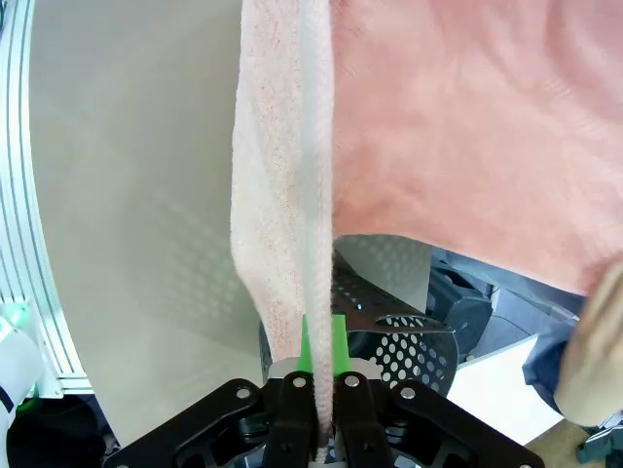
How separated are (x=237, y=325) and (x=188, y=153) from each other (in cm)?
25.4

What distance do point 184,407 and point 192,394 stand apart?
3.3 centimetres

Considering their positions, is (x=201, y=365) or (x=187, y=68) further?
(x=201, y=365)

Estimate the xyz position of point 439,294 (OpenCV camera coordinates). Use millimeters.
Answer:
(503, 217, 1330)

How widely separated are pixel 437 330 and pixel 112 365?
1.543ft

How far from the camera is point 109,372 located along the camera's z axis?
467 mm

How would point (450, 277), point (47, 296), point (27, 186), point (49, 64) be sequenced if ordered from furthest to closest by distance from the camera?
point (450, 277)
point (47, 296)
point (27, 186)
point (49, 64)

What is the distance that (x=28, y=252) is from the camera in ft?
1.662

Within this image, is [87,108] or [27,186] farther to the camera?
[27,186]

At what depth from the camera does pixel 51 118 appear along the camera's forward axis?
0.349 m

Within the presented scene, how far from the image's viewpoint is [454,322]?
4.236 feet

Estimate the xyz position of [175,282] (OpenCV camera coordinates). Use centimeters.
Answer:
(-19.0, 5.8, 46.1)

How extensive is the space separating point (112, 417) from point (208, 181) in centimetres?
44.3

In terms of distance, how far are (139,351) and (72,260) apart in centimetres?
16.9

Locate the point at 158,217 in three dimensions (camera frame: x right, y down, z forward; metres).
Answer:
(-0.202, -0.029, 0.431)

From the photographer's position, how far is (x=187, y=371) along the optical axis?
50.4 centimetres

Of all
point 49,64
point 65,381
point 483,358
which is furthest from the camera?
point 483,358

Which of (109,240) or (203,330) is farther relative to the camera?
(203,330)

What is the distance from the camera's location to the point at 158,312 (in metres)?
0.465

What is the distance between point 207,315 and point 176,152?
232mm

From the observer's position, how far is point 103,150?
385 mm

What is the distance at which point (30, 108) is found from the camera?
33.4 cm

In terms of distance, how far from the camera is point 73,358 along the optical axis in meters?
0.585
